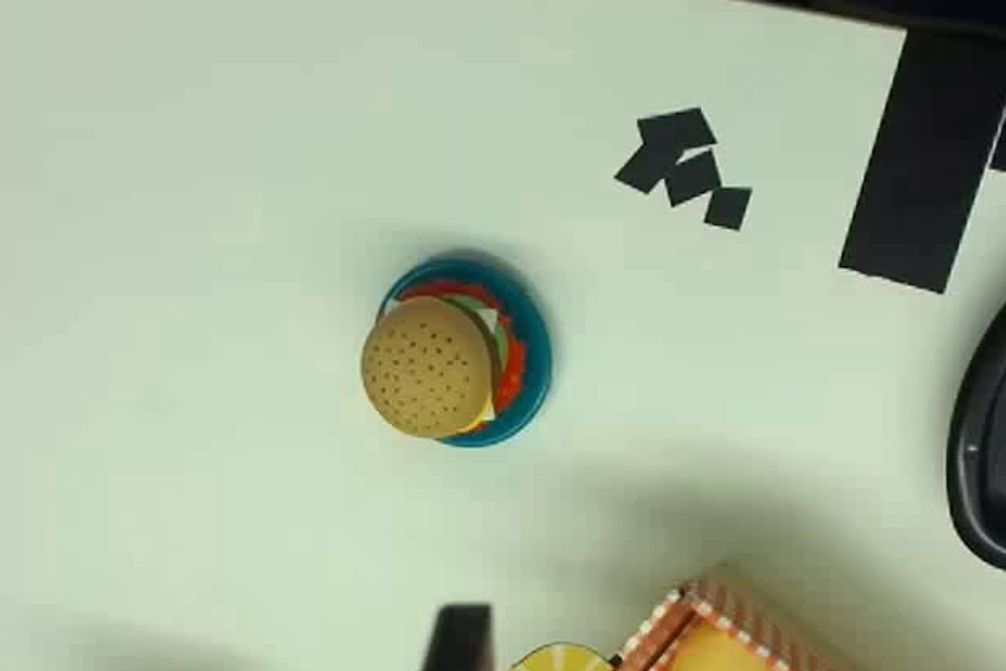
Question: How about the toy burger at (453, 345), does it exceed 40 mm across?
a: No
b: Yes
Answer: b

Question: So how far away from us is the toy burger at (453, 345) in this picture?
a: 570 mm
b: 406 mm
Answer: a

